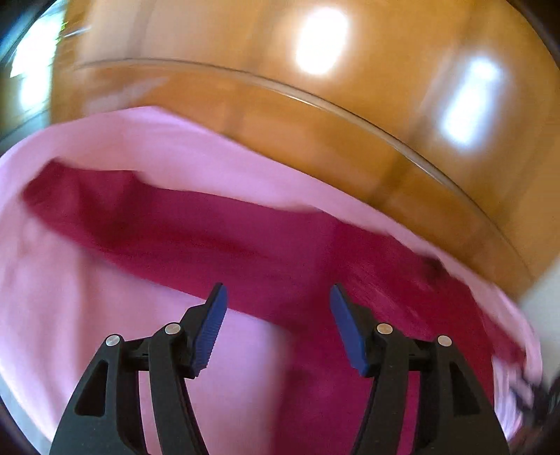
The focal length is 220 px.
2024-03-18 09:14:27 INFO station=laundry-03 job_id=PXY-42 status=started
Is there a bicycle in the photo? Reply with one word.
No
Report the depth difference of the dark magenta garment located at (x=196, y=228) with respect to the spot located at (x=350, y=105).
-0.154 meters.
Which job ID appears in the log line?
The job ID is PXY-42.
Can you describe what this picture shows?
A dark magenta garment with an outstretched sleeve lies on a pink sheet in front of a curved, shiny wooden panel, with black gripper fingers at the bottom edge.
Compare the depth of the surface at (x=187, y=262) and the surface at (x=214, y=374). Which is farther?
The surface at (x=187, y=262).
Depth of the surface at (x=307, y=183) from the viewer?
0.412 meters.
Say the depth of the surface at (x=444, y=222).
0.467 meters.
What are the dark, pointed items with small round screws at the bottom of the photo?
Gripper fingers
